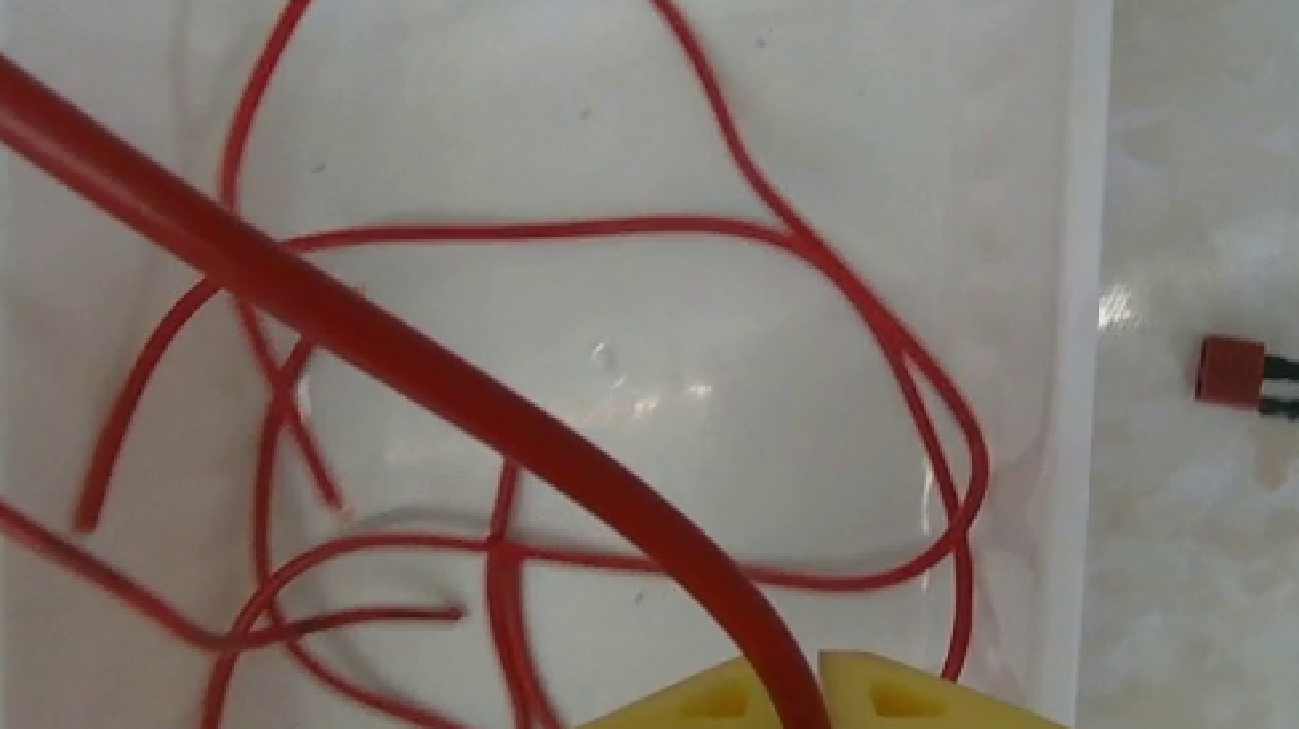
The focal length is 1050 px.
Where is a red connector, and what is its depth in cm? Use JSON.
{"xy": [1231, 365], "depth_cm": 19.9}
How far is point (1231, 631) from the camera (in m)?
0.207
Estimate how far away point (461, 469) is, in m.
0.212
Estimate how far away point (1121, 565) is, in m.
0.208
